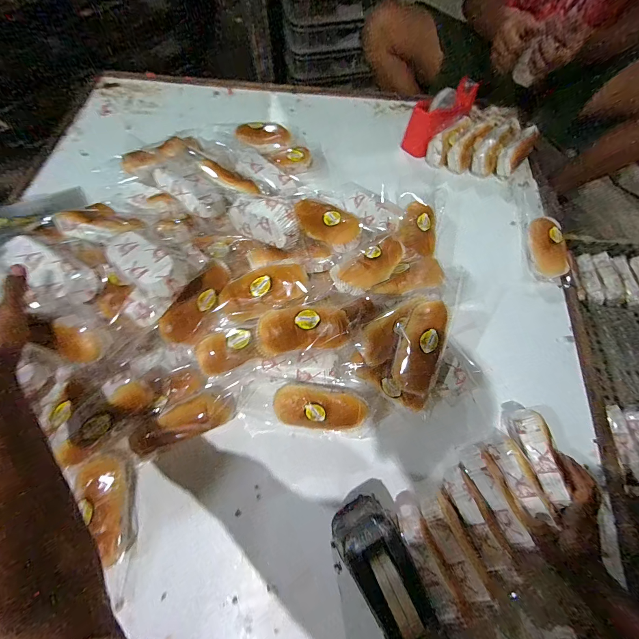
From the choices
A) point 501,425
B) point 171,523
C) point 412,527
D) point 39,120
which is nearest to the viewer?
point 412,527

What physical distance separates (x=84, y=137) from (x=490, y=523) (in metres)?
1.16

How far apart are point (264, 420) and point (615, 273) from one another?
94.2 cm

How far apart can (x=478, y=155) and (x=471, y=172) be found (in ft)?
0.12

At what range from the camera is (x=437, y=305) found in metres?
0.47

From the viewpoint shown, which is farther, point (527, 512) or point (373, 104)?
point (373, 104)

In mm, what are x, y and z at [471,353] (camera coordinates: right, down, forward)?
(278, 63, 565)

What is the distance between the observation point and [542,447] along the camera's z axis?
1.486 feet

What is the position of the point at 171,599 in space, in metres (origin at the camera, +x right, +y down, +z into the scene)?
(-0.202, 0.382, 0.421)

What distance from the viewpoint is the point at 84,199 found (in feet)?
2.25

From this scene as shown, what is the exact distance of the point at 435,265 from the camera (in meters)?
0.53

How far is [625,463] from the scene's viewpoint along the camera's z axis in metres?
0.62

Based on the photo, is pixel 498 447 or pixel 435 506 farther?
pixel 498 447

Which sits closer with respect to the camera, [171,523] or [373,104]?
[171,523]

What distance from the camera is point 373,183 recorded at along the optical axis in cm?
70.5

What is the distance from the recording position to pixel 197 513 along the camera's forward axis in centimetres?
46.1

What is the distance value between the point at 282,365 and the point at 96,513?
12.60 inches

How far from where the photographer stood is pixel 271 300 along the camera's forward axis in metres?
0.47

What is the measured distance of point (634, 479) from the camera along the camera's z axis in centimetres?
61.0

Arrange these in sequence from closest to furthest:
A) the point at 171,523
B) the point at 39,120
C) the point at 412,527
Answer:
the point at 412,527 < the point at 171,523 < the point at 39,120

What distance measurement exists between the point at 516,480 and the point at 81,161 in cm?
108.9

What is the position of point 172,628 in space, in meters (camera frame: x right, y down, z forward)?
(-0.194, 0.410, 0.409)

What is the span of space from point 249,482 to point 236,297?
0.29 metres
